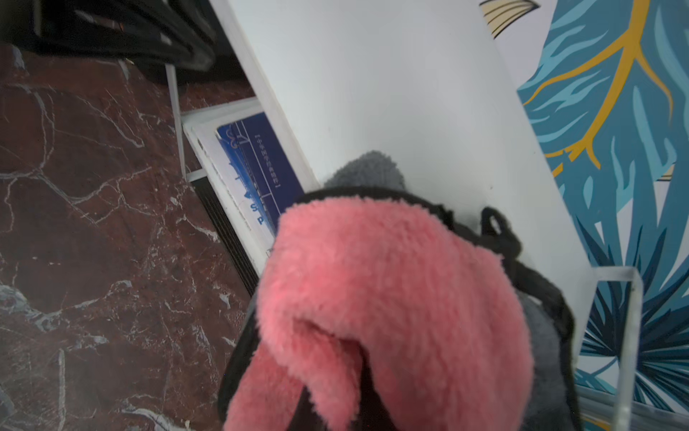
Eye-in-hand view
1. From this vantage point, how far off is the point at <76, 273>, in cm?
The depth is 29.6cm.
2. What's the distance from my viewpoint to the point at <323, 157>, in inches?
Roughly 3.7in.
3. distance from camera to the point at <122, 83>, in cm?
It's roughly 35.5cm from the lens.
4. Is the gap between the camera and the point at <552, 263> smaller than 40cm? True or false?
True.
